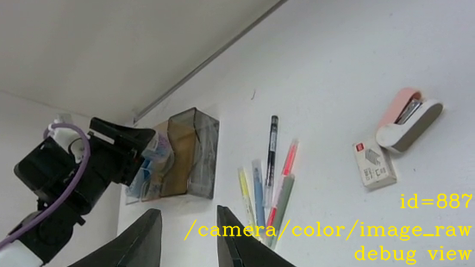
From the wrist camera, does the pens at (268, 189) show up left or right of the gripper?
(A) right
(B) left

(A) right

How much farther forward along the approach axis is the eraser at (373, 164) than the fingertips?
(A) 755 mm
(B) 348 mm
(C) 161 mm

(C) 161 mm

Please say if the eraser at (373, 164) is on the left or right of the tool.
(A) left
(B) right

(B) right

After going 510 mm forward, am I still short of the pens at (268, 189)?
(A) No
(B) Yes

(A) No

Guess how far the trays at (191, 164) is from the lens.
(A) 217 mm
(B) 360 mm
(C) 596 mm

(C) 596 mm

